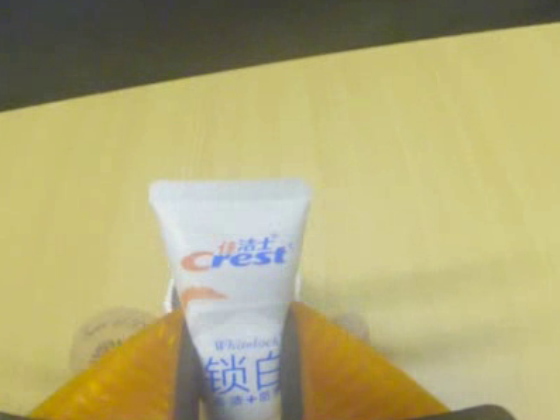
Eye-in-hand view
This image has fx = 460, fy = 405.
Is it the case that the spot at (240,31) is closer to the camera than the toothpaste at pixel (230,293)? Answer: No.
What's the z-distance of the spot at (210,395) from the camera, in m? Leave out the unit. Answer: 0.133
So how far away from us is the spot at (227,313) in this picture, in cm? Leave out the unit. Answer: 13.7
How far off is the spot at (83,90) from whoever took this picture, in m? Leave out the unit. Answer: 0.578
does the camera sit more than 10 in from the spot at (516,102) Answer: Yes.
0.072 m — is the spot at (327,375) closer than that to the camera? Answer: No.
